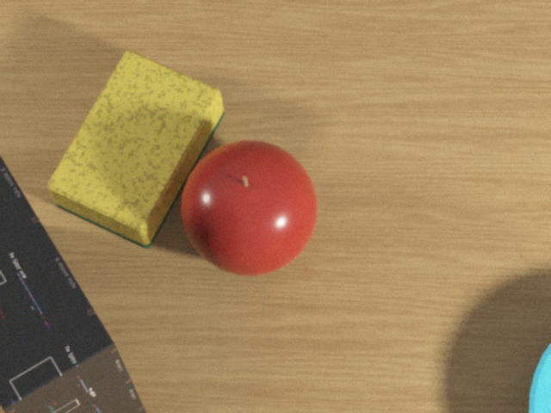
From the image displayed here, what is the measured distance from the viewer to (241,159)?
1001 mm

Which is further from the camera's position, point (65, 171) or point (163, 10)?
point (163, 10)

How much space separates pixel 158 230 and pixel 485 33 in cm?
25.0

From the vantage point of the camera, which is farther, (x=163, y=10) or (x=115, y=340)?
(x=163, y=10)

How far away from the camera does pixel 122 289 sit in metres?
1.053

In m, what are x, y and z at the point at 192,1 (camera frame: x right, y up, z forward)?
(-0.055, 0.136, 1.124)

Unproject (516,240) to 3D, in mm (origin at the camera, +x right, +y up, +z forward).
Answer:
(150, -21, 1054)

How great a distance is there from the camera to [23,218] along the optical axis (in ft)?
2.483

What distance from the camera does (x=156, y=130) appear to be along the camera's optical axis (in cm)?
105.3

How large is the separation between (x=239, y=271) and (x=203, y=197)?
51mm

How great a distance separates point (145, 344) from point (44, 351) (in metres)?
0.307

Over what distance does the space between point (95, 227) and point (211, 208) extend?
0.107 meters

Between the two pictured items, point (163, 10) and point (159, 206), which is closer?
point (159, 206)

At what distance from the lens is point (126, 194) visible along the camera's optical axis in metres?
1.038

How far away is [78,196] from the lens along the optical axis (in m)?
1.039

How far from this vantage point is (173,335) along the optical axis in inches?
40.98

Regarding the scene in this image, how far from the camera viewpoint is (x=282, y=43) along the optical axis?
1.110 meters

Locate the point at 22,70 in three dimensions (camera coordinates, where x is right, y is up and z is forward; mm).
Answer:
(-166, 89, 1110)

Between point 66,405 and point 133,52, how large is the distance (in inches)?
14.14

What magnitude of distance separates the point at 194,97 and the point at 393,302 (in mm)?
178

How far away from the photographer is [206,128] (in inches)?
41.90
